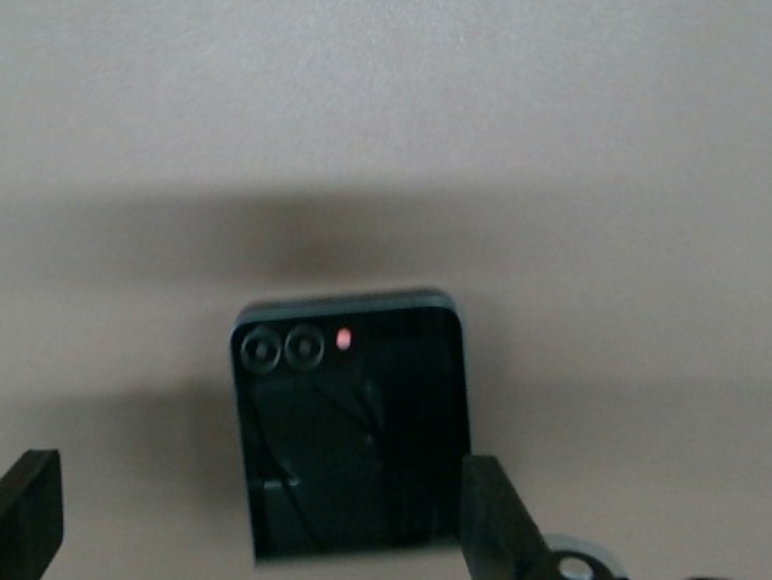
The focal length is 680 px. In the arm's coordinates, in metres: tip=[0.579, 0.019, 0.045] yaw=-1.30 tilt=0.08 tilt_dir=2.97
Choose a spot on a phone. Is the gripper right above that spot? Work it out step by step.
Phone: pixel (349, 431)
Where the gripper would land: (276, 399)
Error right in the image ~ 0.022 m
Error up in the image ~ -0.011 m
Image right, in the arm's axes = (cos(yaw), sin(yaw)) = (cos(-1.30), sin(-1.30)) = (0.267, -0.964)
Image up, in the arm's axes = (-sin(yaw), cos(yaw)) = (0.964, 0.267)
Move = error right * image right + error up * image up = 0.022 * (0.267, -0.964) + (-0.011) * (0.964, 0.267) = (-0.005, -0.024) m
Target = tip + move = (0.579, 0.019) + (-0.005, -0.024) = (0.574, -0.005) m
Distance to move = sqrt((-0.005)**2 + (-0.024)**2) = 0.025 m
Lined up (within 0.02 m)? 0.025 >= 0.02, so no
